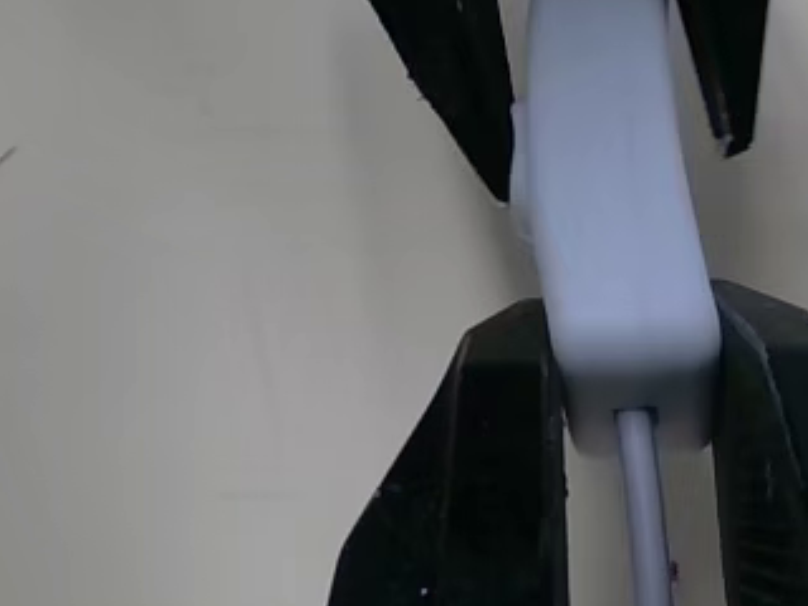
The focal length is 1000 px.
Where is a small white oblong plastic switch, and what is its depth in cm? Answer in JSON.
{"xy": [602, 190], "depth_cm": 9.1}
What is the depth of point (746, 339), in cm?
7.9
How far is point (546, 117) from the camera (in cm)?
9.7
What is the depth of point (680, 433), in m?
0.087
